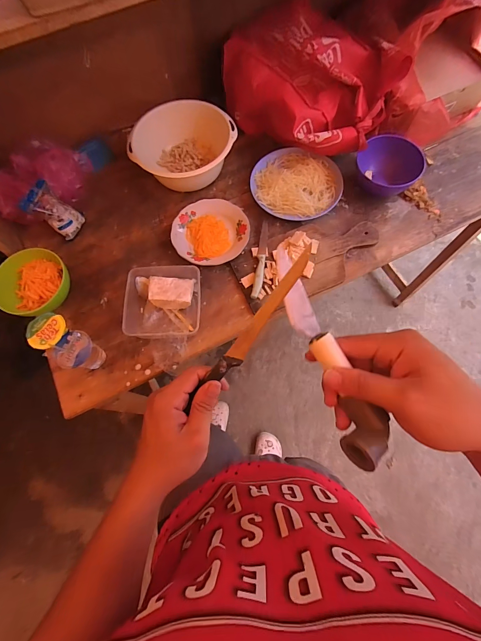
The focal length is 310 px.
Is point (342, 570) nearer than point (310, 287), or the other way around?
point (342, 570)

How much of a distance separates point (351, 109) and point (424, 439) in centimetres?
77.1

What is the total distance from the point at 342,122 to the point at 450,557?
4.944 feet

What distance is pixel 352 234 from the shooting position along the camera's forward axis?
2.350 feet

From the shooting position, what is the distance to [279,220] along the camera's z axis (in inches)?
29.64

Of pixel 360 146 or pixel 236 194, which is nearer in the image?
pixel 360 146

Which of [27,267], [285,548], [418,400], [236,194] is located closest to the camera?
[418,400]

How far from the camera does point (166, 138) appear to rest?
2.677ft

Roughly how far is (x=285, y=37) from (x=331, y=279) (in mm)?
562

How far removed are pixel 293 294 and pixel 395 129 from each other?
0.737 m

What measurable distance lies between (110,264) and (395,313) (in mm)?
1256

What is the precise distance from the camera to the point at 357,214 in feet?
2.442

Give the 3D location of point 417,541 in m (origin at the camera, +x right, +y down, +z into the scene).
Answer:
(0.686, 0.856, 1.198)

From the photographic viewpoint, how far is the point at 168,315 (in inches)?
26.14

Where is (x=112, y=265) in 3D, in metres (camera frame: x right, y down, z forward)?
(-0.302, -0.129, 0.727)

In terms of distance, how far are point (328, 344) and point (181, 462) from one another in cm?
17.9

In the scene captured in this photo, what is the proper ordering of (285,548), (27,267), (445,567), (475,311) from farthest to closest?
(475,311)
(445,567)
(27,267)
(285,548)

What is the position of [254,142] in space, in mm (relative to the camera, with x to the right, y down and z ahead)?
(38, -492, 856)

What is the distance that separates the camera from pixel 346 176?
0.743 meters

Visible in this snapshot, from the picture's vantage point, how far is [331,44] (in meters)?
0.697

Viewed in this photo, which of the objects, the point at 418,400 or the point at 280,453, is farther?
the point at 280,453

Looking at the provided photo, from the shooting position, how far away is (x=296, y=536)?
0.948ft

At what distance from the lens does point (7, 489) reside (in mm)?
1252
